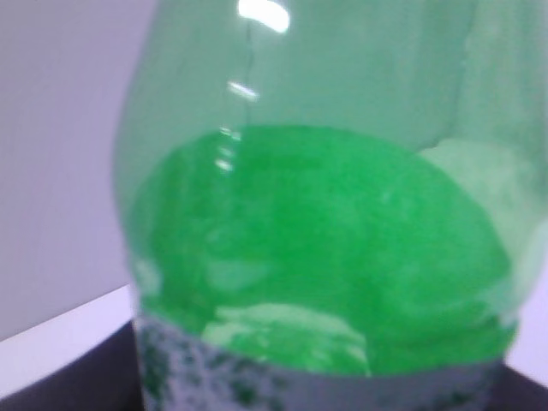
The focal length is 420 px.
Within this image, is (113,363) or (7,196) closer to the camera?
(113,363)

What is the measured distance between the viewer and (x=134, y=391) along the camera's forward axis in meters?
0.068

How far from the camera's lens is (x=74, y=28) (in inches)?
9.64

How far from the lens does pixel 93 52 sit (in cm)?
25.9

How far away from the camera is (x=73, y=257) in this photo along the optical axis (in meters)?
0.300

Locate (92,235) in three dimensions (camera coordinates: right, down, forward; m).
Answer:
(-0.131, 0.032, 0.305)

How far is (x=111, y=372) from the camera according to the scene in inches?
2.81

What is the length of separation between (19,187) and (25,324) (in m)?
0.098

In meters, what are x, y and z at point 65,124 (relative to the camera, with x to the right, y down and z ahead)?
(-0.130, -0.042, 0.266)

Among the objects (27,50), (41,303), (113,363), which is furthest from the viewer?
(41,303)

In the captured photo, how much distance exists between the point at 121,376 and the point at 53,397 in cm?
1.0

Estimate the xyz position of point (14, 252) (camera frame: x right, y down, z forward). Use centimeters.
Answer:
(-16.6, 3.9, 27.1)

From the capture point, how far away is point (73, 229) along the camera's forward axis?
0.964 feet

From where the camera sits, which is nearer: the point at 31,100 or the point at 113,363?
the point at 113,363

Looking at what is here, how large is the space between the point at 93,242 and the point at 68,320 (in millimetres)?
56

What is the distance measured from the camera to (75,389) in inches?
2.58

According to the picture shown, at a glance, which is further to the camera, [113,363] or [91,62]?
[91,62]

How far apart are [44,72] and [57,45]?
1.7 centimetres

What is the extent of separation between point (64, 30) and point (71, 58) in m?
0.016

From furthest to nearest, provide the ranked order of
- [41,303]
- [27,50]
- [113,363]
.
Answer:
[41,303], [27,50], [113,363]

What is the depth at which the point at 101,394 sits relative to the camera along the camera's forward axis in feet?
0.210

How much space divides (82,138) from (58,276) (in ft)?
0.328

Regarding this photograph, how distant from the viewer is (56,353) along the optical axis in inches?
10.72
